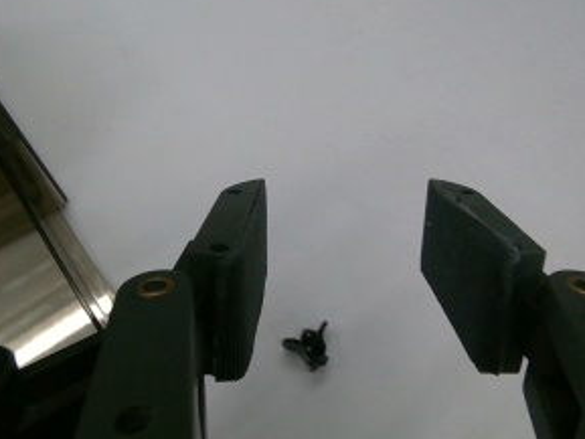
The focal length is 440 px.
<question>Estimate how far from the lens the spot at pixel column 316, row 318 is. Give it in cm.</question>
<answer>Maybe 15.4 centimeters.</answer>
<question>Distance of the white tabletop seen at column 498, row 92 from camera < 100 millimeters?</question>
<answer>No.</answer>
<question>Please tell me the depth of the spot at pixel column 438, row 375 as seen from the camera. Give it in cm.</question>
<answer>Estimated at 14.5 centimeters.</answer>
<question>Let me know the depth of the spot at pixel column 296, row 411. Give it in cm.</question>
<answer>13.8 centimeters or so.</answer>
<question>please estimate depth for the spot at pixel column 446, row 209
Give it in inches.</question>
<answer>3.8 inches from the camera.</answer>
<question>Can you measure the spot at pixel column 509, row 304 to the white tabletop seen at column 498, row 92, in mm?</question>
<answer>Best guess: 179 millimeters.</answer>
